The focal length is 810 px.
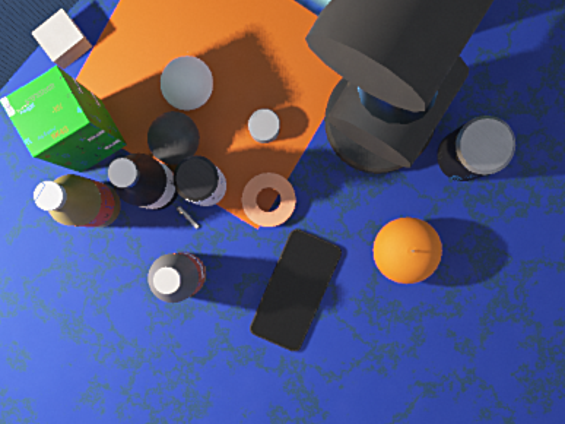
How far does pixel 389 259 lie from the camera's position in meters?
0.99

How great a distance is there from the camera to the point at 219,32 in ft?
3.51

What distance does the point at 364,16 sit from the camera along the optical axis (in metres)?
0.58

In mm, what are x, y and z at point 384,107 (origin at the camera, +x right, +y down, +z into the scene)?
(94, -96, 778)

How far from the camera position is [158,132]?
1001 mm

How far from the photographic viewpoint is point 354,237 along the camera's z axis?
1.06 metres

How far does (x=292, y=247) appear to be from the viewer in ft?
3.45

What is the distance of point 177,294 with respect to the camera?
3.034 ft

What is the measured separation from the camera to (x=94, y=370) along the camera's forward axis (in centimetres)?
105.4

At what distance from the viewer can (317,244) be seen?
105.2cm

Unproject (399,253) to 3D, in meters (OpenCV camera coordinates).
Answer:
(0.140, 0.051, 0.985)

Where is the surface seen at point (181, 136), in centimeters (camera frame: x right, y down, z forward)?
(-12.5, -9.2, 100.1)
